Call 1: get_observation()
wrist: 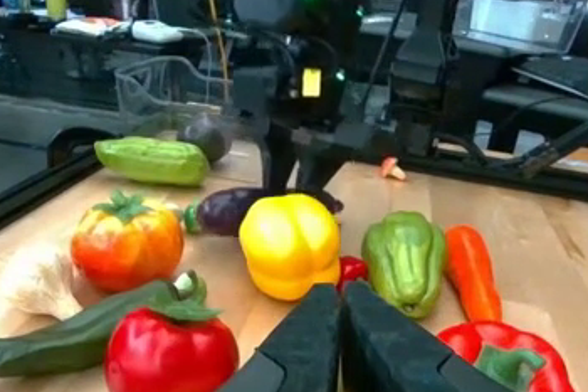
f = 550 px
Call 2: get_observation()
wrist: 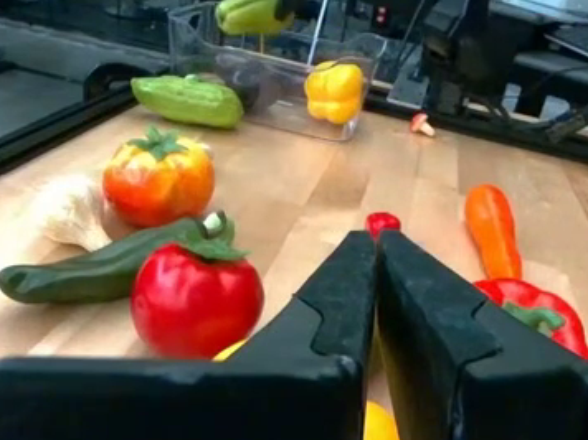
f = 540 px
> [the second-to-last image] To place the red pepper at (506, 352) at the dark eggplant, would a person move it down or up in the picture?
Up.
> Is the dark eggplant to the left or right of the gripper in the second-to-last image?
Left.
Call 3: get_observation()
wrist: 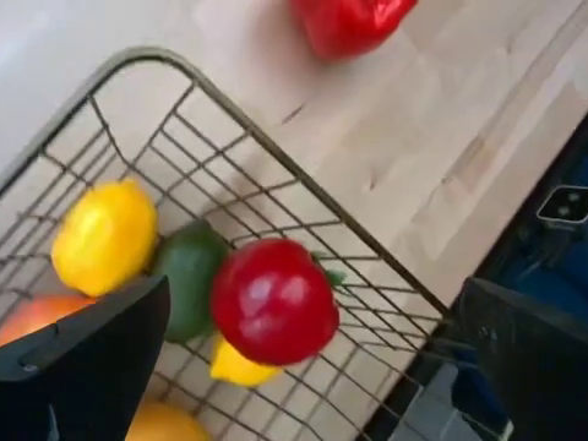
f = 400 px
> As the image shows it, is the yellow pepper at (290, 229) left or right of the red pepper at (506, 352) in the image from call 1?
Left.
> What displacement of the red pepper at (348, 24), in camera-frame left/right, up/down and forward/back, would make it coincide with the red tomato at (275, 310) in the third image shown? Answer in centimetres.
4.6 centimetres left, 16.2 centimetres down, 5.7 centimetres back.
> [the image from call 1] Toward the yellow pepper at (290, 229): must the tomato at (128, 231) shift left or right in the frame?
Right.
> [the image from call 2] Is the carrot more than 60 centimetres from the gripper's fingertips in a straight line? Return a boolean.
False
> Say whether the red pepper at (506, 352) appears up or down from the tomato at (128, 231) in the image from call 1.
Down.
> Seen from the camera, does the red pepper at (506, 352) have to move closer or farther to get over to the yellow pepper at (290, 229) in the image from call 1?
Farther.
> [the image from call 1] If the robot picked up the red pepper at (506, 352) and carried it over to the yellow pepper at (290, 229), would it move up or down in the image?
Up.
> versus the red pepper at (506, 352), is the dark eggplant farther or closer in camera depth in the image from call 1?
Farther.
